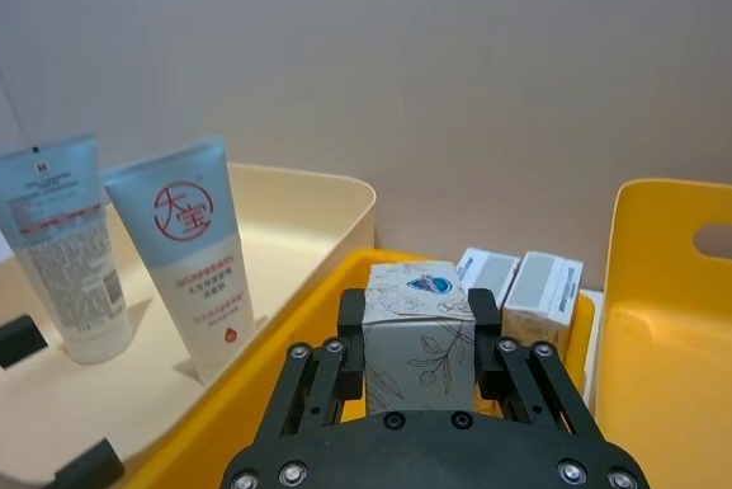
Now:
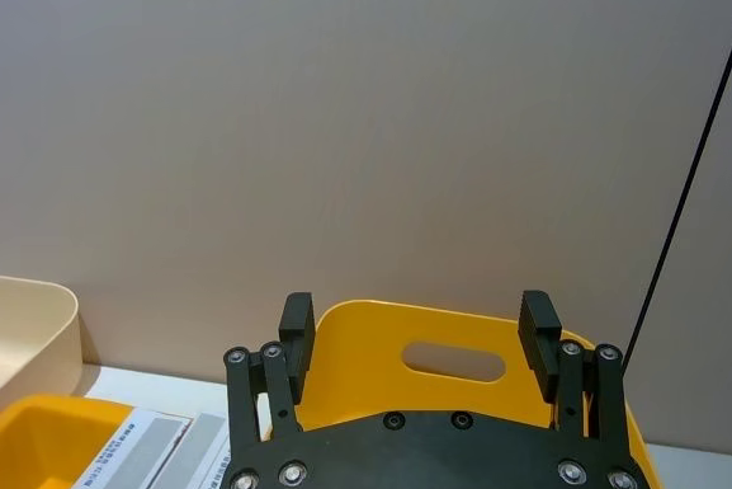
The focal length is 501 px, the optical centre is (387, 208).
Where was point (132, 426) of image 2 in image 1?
[472, 259]
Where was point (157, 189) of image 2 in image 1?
[451, 83]
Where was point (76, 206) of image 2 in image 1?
[377, 105]
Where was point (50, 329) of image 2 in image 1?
[346, 219]
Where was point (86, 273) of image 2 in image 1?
[379, 168]
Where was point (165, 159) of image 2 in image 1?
[462, 52]
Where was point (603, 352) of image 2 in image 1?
on the gripper
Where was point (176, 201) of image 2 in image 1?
[468, 93]
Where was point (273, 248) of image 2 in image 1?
[558, 134]
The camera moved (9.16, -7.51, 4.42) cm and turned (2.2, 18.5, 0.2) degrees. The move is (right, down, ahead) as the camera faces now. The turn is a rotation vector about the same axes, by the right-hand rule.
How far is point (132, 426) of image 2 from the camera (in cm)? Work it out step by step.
Match in image 1: (472, 259)
Lens distortion: small
Without the rotation = (472, 259) rotated by (-2.2, -18.5, -0.2) degrees = (309, 279)
Parallax in x = 309 - 132 = 177 px
Pixels from centre = 309 - 387 = -78 px
Depth = (focal length * move right - pixels from centre * move ahead) / parallax = (501 * 9.16 - (-78) * 4.42) / 177 = (4589.16 - (-344.76)) / 177 = 4933.92 / 177 = 27.9 cm
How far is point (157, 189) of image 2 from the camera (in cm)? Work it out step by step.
Match in image 1: (451, 83)
Lens distortion: small
Without the rotation = (451, 83) rotated by (-2.2, -18.5, -0.2) degrees = (287, 102)
Parallax in x = 287 - 157 = 130 px
Pixels from centre = 287 - 387 = -100 px
Depth = (focal length * move right - pixels from centre * move ahead) / parallax = (501 * 9.16 - (-100) * 4.42) / 130 = (4589.16 - (-442)) / 130 = 5031.16 / 130 = 38.7 cm
